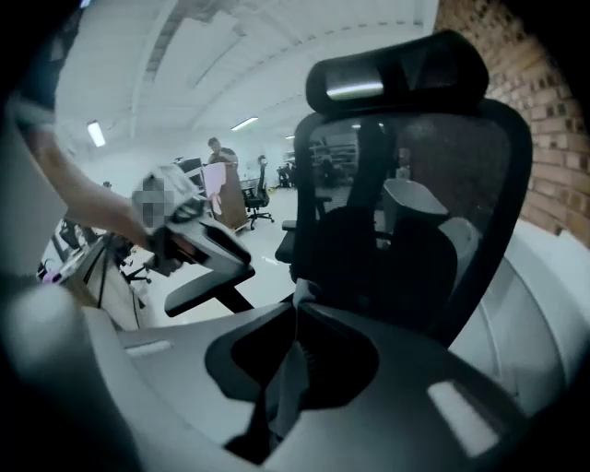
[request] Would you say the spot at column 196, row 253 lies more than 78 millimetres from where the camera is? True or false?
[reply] true
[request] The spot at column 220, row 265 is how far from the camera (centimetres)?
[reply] 17 centimetres
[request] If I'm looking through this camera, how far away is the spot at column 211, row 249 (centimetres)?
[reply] 16 centimetres
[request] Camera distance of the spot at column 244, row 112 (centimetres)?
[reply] 310 centimetres
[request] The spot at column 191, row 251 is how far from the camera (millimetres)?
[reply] 156 millimetres
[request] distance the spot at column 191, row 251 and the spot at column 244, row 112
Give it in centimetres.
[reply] 478 centimetres
